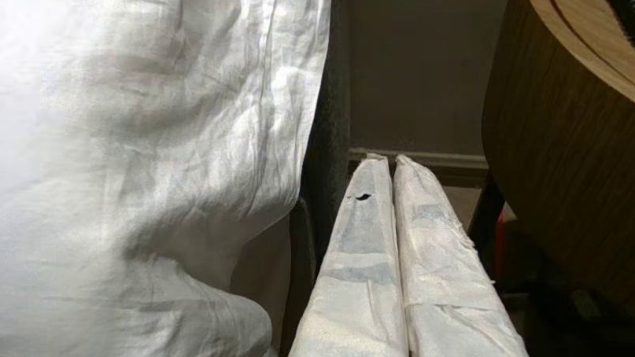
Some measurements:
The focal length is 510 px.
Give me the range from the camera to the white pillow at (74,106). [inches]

8.1 in.

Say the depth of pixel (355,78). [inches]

31.8 in.

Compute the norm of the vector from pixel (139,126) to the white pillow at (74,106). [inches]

1.1 in.

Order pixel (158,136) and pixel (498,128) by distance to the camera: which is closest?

Pixel (158,136).

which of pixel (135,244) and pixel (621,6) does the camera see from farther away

Pixel (621,6).

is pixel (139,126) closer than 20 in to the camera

Yes.

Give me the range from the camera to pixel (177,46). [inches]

9.9 in.

